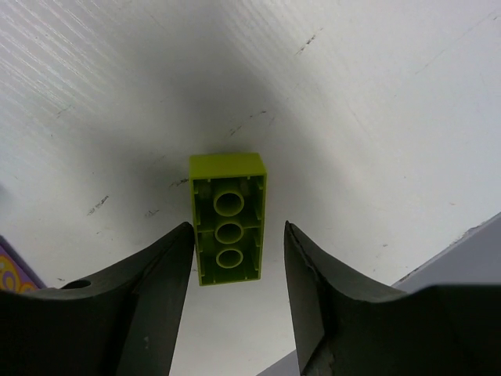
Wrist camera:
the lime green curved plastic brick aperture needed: 3.0 cm
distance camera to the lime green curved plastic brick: 12.7 cm
